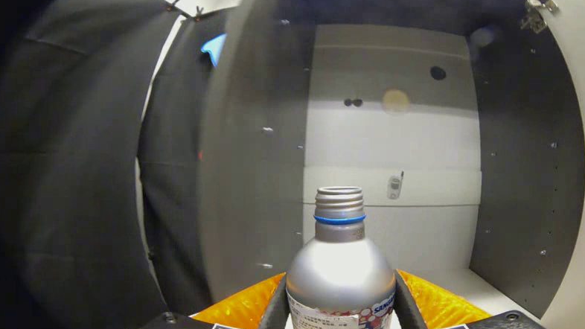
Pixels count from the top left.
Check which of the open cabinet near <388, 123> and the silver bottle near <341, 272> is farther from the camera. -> open cabinet
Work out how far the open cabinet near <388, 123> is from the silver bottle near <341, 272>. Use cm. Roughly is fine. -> 36
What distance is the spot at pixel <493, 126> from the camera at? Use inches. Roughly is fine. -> 12
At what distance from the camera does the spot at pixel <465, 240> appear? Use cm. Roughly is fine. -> 34
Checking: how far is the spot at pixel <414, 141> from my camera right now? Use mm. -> 377
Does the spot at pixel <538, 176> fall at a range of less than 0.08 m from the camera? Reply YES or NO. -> NO
